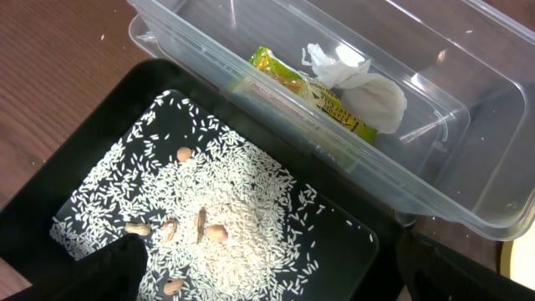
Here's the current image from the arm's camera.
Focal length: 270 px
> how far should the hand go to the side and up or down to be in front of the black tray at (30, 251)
Left 19.1 cm, then down 9.4 cm.
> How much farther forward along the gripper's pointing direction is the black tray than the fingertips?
About 8.7 cm.
